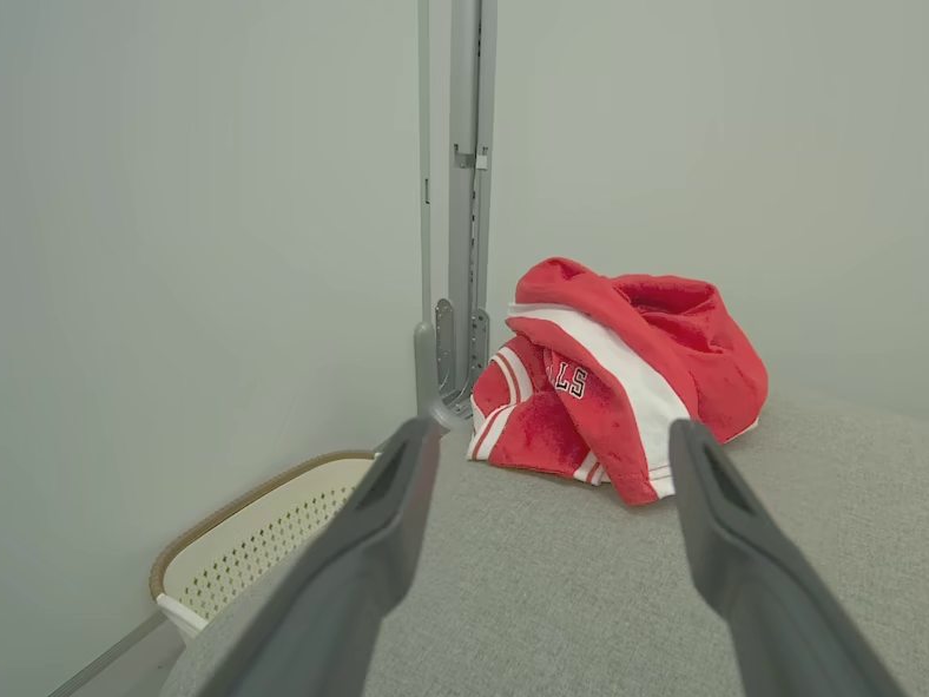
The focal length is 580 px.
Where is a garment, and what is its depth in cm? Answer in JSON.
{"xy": [626, 357], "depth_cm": 37.7}
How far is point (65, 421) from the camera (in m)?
0.458
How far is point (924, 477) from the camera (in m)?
0.389
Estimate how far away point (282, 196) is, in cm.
60.1
